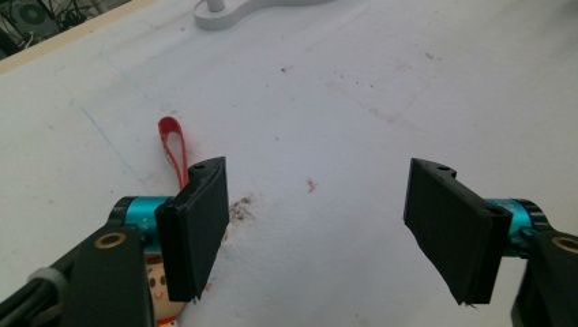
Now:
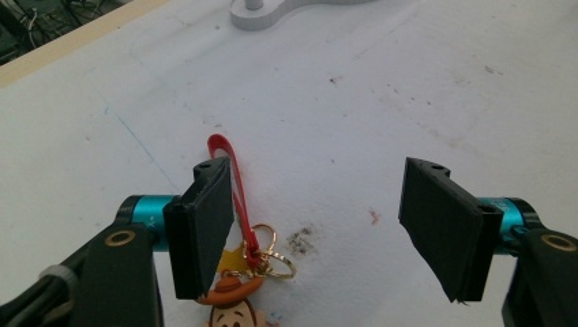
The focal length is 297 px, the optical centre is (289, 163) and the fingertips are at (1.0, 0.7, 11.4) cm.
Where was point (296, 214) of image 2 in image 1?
[238, 186]
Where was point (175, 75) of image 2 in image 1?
[138, 70]
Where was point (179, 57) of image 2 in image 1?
[144, 55]
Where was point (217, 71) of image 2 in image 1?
[178, 66]
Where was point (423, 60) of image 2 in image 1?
[369, 50]
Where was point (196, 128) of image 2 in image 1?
[153, 115]
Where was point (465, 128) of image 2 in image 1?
[403, 106]
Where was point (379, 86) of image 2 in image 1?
[327, 73]
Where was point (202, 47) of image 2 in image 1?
[167, 45]
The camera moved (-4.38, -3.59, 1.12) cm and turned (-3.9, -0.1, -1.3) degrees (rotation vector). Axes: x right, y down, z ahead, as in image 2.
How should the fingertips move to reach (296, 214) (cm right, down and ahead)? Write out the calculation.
Same point in image 1: (238, 186)
Lens distortion: small
With the camera's turn undone = (238, 186) rotated by (3.9, 0.1, 1.3) degrees = (238, 165)
Disparity in x = 238 − 296 = -58 px
Pixels from centre = 238 − 289 = -51 px
Depth = (focal length × move right − pixels from centre × move ahead) ÷ disparity = (297 × (-4.38) − (-51) × 1.12) ÷ (-58) = (-1300.86 − (-57.12)) ÷ (-58) = -1243.74 ÷ (-58) = 21.4 cm
Right of the camera = (x − centre x) × depth ÷ focal length = (296 − 289) × 21.4 ÷ 297 = 0.5 cm
Down from the camera = (y − centre y) × depth ÷ focal length = (214 − 163) × 21.4 ÷ 297 = 3.7 cm
Offset = (right, down, depth) − fingertips = (0.5, 3.7, 21.4) − (1.0, 0.7, 11.4) = (-0.5, 3.0, 10.0) cm
If I closed now, would that point be between the fingertips? no
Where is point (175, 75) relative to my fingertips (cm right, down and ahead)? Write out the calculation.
Same point in image 1: (138, 70)
Lens distortion: small
With the camera's turn undone = (138, 70) rotated by (3.9, 0.1, 1.3) degrees = (137, 44)
Disparity in x = 137 − 175 = -38 px
Pixels from centre = 137 − 289 = -152 px
Depth = (focal length × move right − pixels from centre × move ahead) ÷ disparity = (297 × (-4.38) − (-152) × 1.12) ÷ (-38) = (-1300.86 − (-170.24)) ÷ (-38) = -1130.62 ÷ (-38) = 29.8 cm
Right of the camera = (x − centre x) × depth ÷ focal length = (175 − 289) × 29.8 ÷ 297 = -11.4 cm
Down from the camera = (y − centre y) × depth ÷ focal length = (75 − 163) × 29.8 ÷ 297 = -8.8 cm
Offset = (right, down, depth) − fingertips = (-11.4, -8.8, 29.8) − (1.0, 0.7, 11.4) = (-12.4, -9.5, 18.4) cm
If I closed now, would that point be between the fingertips? no
